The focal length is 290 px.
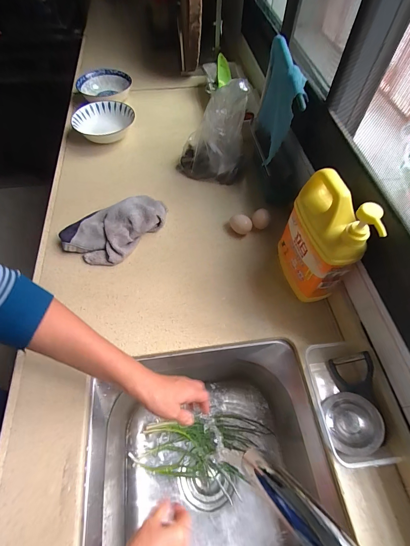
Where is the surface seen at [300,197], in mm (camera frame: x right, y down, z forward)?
(163, -129, 486)

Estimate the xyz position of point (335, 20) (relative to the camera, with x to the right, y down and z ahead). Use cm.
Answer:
(41.0, -79.3, 89.4)

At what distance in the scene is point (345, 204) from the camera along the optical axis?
0.415 m

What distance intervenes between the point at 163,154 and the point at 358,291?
2.021 feet

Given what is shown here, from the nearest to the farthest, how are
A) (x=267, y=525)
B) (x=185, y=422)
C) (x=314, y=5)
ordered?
(x=185, y=422) → (x=267, y=525) → (x=314, y=5)

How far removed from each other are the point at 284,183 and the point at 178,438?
2.050 ft

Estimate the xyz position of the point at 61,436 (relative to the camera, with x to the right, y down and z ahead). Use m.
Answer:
(-0.223, 0.255, 0.443)

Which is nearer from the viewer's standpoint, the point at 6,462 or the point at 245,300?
the point at 6,462

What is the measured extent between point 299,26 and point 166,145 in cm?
63.5

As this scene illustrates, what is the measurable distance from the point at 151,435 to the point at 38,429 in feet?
0.773

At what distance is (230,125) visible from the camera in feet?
2.168

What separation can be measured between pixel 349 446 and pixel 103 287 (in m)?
0.512

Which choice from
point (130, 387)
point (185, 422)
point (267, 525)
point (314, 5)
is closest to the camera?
point (130, 387)

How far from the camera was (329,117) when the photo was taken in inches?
21.89

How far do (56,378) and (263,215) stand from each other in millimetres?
528

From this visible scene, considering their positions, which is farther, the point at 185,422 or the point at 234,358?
the point at 234,358

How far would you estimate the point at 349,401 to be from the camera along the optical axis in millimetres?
454

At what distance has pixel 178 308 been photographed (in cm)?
57.2

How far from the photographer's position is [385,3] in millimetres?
395

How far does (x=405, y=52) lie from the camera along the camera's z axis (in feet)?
2.251

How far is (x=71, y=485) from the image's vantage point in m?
0.411

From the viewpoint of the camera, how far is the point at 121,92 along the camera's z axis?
0.963m
